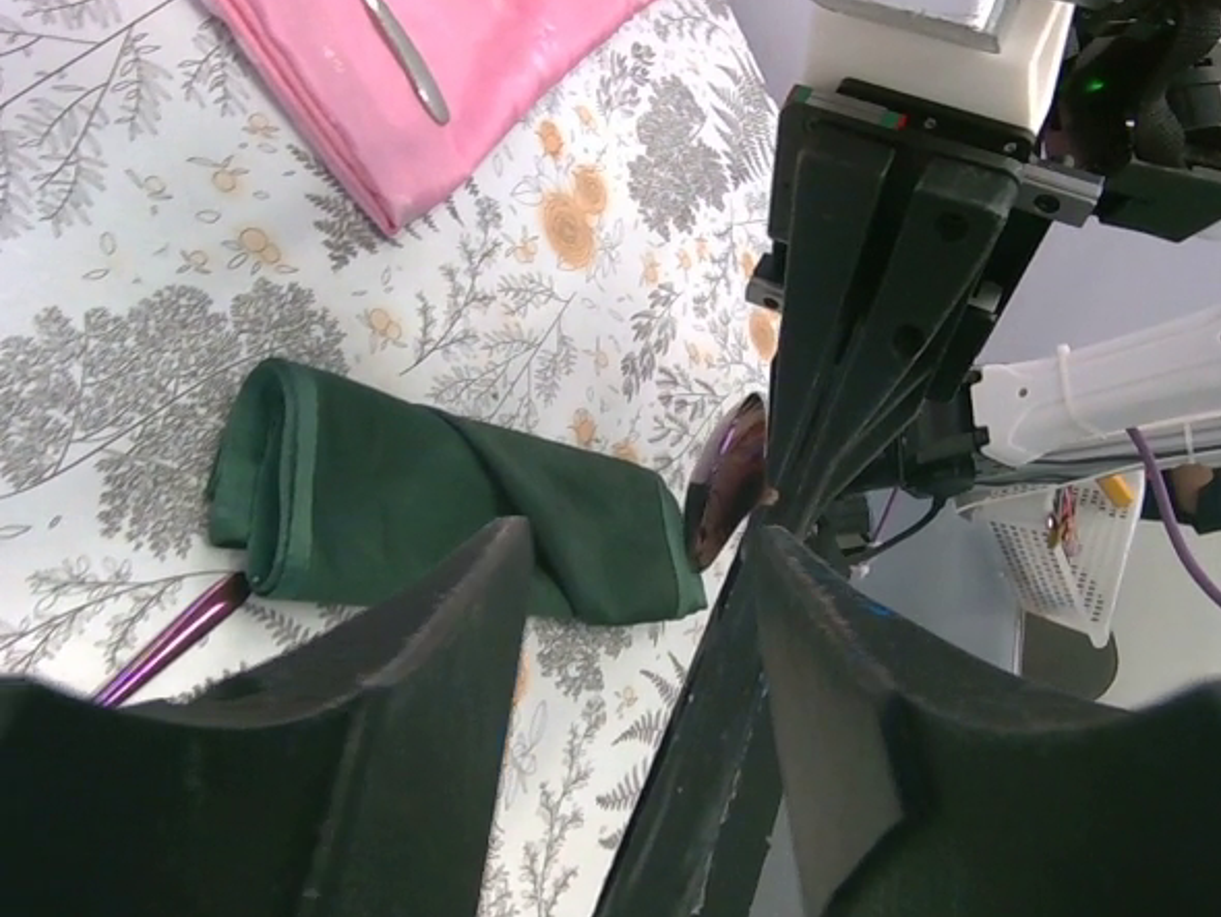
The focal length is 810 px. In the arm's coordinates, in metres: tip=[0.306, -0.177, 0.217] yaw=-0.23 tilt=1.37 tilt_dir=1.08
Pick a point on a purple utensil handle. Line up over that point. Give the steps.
Purple utensil handle: pixel (214, 607)
Where the gripper would land: (171, 627)
Error right in the image ≈ 0.012 m
Error up in the image ≈ 0.008 m
Image right, in the arm's axes = (cos(yaw), sin(yaw)) = (cos(-0.23), sin(-0.23)) = (0.974, -0.228)
Image up, in the arm's axes = (-sin(yaw), cos(yaw)) = (0.228, 0.974)
Move = error right * image right + error up * image up = 0.012 * (0.974, -0.228) + 0.008 * (0.228, 0.974) = (0.014, 0.005) m
Target = tip + move = (0.306, -0.177) + (0.014, 0.005) = (0.320, -0.172) m
Distance to move = sqrt(0.014^2 + 0.005^2) = 0.015 m
Lined up to begin with (within 0.02 m)? 0.015 < 0.02, so yes
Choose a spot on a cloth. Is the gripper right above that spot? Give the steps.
Cloth: pixel (346, 485)
Where the gripper would land: (171, 627)
Error right in the image ≈ 0.038 m
Error up in the image ≈ 0.053 m
Image right, in the arm's axes = (cos(yaw), sin(yaw)) = (cos(-0.23), sin(-0.23)) = (0.974, -0.228)
Image up, in the arm's axes = (-sin(yaw), cos(yaw)) = (0.228, 0.974)
Move = error right * image right + error up * image up = 0.038 * (0.974, -0.228) + 0.053 * (0.228, 0.974) = (0.049, 0.043) m
Target = tip + move = (0.306, -0.177) + (0.049, 0.043) = (0.355, -0.134) m
Distance to move = sqrt(0.049^2 + 0.043^2) = 0.065 m
Lined up (within 0.02 m)? 0.065 >= 0.02, so no
